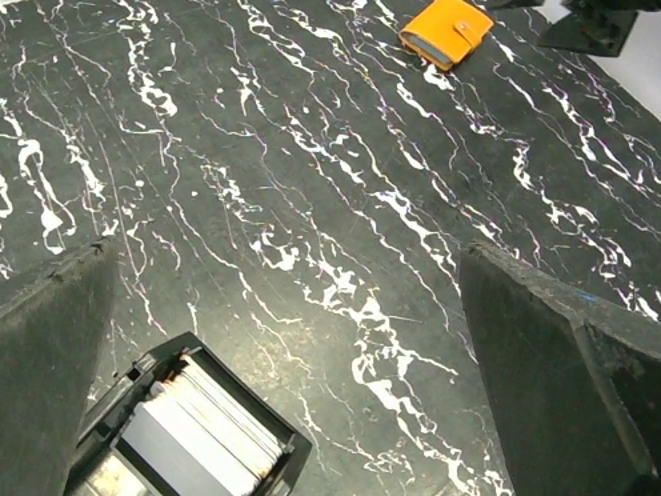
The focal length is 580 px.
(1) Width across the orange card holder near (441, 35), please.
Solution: 77 mm
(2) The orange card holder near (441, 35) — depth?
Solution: 679 mm
